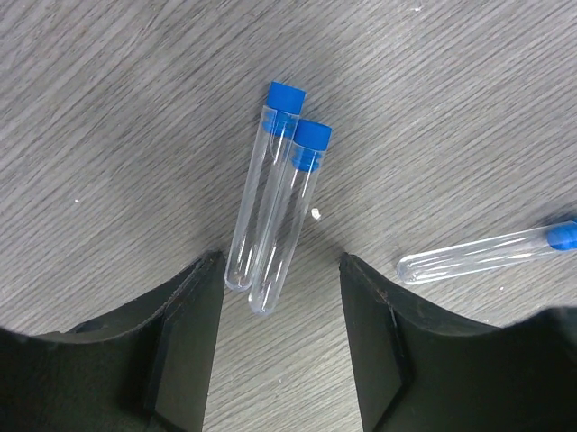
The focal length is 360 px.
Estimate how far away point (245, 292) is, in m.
0.159
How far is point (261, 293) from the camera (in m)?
0.158
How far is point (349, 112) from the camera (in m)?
0.132
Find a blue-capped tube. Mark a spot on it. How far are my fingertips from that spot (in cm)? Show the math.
Where the fingertips would meet: pixel (281, 261), depth ≈ 14.9 cm
Blue-capped tube: pixel (281, 112), depth ≈ 12.5 cm
Ahead = object depth − fingertip depth = 12.5 − 14.9 = -2.4 cm
Right of the fingertips ≈ 0.1 cm
Down from the fingertips ≈ -5.6 cm
Total distance = √(ahead² + right² + down²) = √((-2.4)² + 0.1² + (-5.6)²) = 6.1 cm
